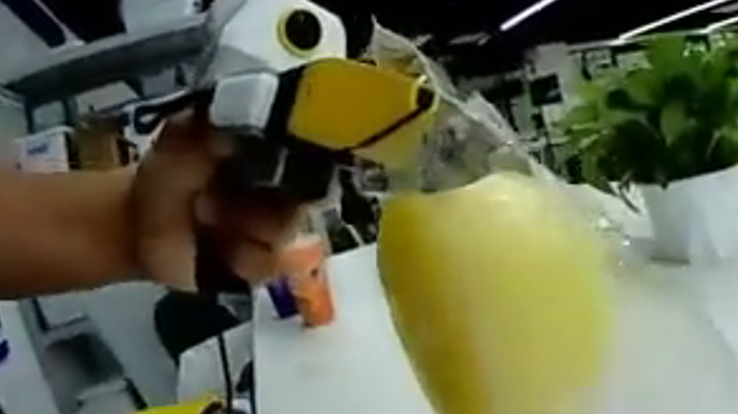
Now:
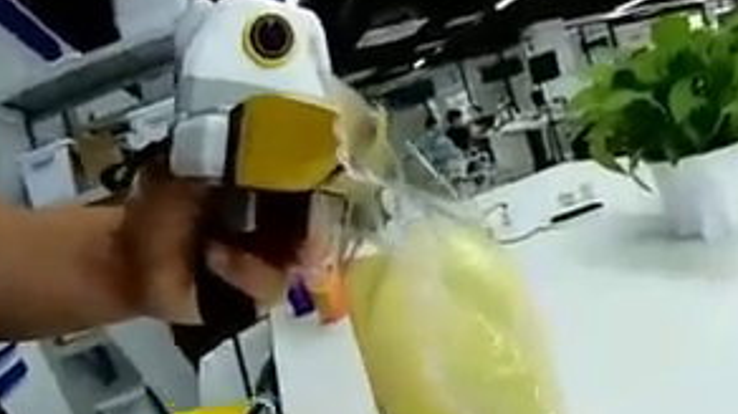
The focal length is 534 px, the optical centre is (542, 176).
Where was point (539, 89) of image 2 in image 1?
[539, 112]
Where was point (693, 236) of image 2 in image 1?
[681, 260]
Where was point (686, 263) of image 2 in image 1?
[672, 287]
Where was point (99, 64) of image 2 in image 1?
[103, 54]
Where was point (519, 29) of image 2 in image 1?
[522, 51]
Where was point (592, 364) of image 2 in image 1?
hidden
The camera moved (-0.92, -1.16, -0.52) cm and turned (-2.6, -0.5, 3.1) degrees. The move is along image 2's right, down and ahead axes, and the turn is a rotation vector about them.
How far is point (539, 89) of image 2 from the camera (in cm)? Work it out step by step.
In image 1: (539, 112)
Lens distortion: small
Corrected for the turn = (539, 112) rotated by (2.6, 0.5, -3.1) degrees = (540, 87)
Parallax in y = 87 − 89 = -2 px, too small to triangulate
Depth by eye ≈ 576.8 cm
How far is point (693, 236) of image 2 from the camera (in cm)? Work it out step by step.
In image 1: (681, 260)
Lens distortion: small
Corrected for the turn = (681, 260) rotated by (2.6, 0.5, -3.1) degrees = (689, 228)
Parallax in y = 228 − 236 = -8 px, too small to triangulate
Depth by eye ≈ 80.1 cm
